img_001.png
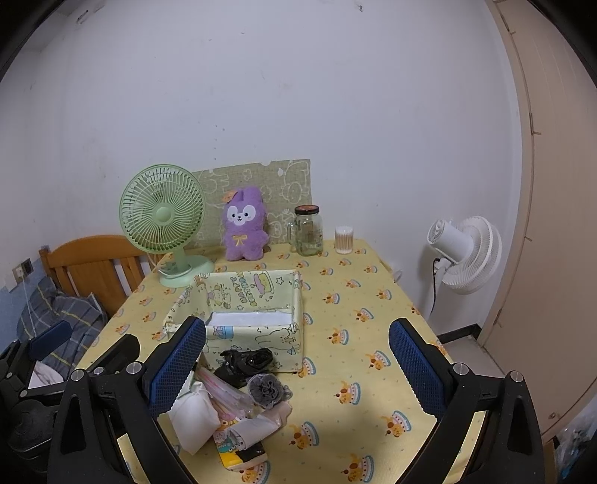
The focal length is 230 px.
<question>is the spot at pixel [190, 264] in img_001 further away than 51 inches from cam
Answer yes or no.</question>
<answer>No</answer>
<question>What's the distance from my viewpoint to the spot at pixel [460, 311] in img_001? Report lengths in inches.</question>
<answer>39.7</answer>
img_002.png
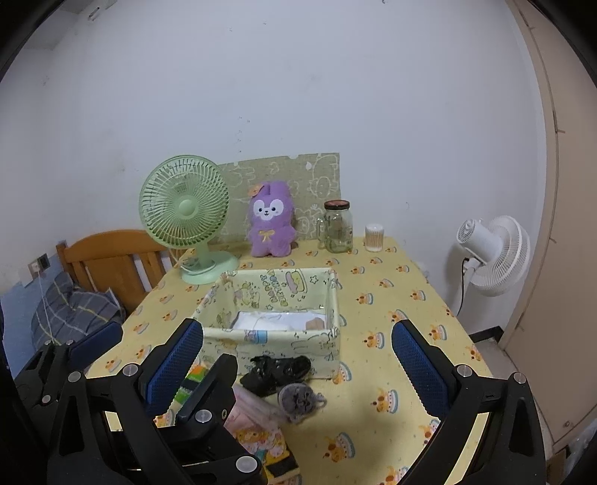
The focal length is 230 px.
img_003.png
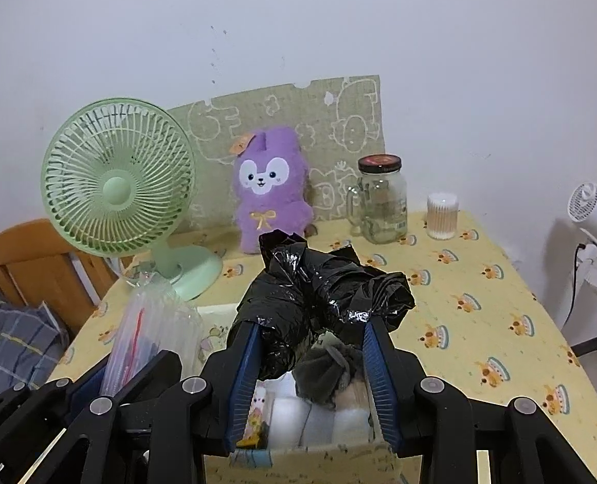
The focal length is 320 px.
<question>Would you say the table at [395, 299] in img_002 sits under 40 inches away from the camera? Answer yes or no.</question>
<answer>Yes</answer>
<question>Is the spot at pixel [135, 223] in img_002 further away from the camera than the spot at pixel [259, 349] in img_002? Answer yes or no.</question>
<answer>Yes</answer>
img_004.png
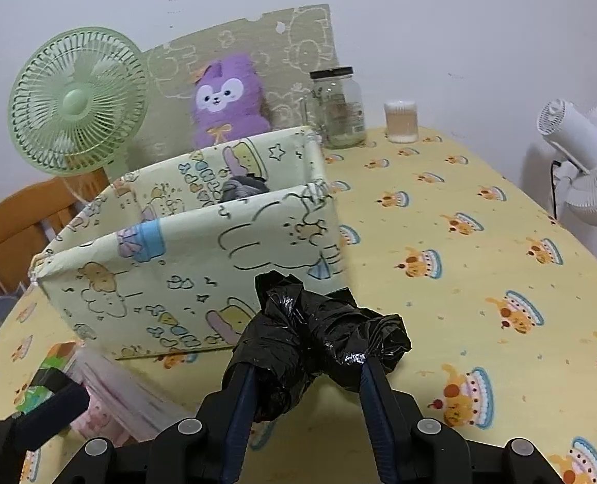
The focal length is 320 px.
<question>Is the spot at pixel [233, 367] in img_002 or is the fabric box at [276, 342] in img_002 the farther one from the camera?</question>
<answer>fabric box at [276, 342] in img_002</answer>
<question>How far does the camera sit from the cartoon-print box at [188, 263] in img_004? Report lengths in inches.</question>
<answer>6.2</answer>
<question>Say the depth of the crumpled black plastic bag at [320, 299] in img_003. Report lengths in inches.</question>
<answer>4.9</answer>
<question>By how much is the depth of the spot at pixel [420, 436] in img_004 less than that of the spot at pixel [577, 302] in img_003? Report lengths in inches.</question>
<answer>17.3</answer>
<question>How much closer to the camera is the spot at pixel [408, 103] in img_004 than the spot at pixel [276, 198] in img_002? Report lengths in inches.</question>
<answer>6.6</answer>
